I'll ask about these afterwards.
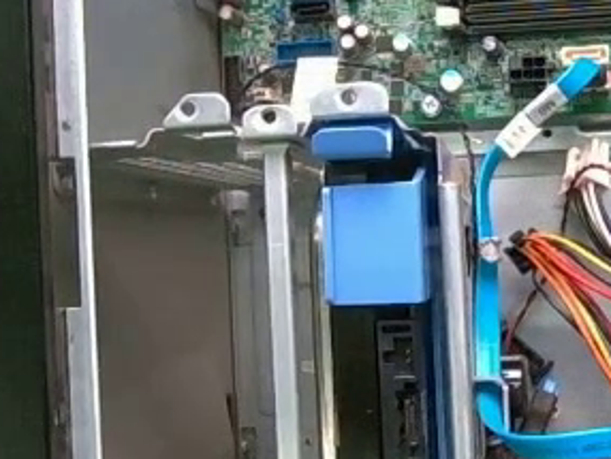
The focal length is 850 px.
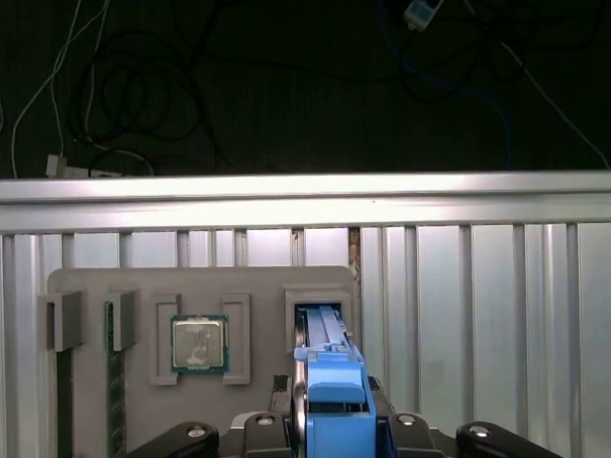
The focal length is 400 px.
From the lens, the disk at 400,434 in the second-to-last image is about 0.189 metres away.
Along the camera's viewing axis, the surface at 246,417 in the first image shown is 0.354 metres out.
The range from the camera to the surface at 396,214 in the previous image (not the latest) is 0.186 metres.
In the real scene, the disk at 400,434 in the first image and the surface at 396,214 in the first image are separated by 0.050 metres, point to point.
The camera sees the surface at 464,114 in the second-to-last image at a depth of 0.321 metres.
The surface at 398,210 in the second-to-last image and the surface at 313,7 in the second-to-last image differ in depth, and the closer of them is the surface at 398,210 in the second-to-last image.
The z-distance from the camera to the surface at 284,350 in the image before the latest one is 0.194 metres.
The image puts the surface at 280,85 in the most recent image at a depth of 1.118 metres.
